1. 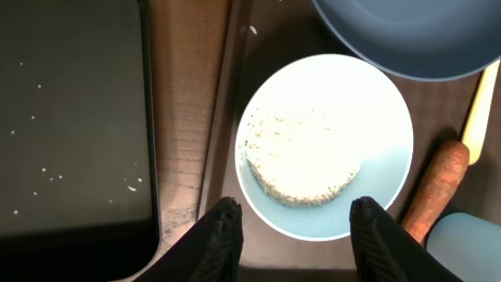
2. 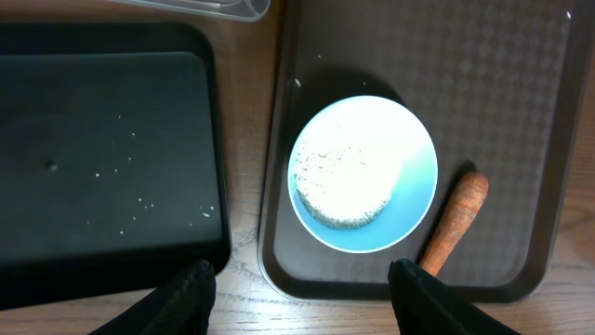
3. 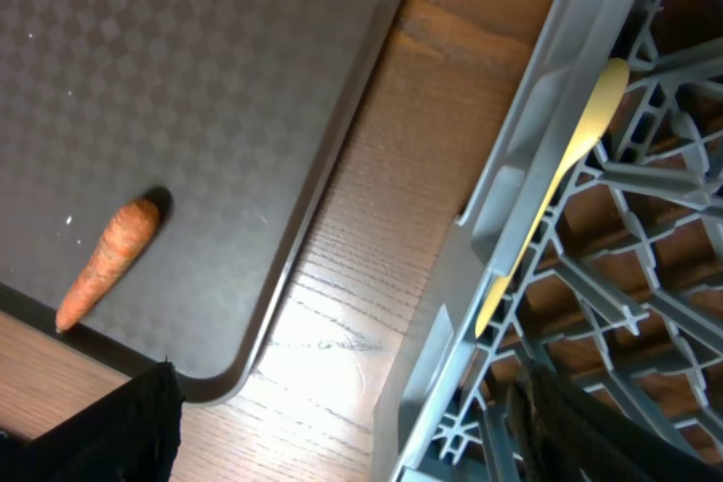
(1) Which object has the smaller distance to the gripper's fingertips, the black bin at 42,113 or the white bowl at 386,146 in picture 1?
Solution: The white bowl.
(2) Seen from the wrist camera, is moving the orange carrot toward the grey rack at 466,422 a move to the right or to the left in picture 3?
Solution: Right.
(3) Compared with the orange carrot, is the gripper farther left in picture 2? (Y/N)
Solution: Y.
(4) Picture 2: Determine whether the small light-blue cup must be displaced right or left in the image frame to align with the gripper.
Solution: Left.
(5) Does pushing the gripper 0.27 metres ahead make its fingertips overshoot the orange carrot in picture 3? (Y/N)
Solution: Y.
